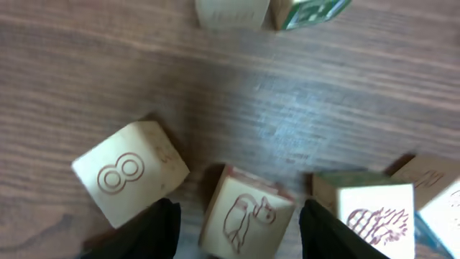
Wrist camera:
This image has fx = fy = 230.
Q1. The cube seen at x=251, y=208 is how far from the camera? In inches, please. A rough figure will do.
A1. about 4 inches

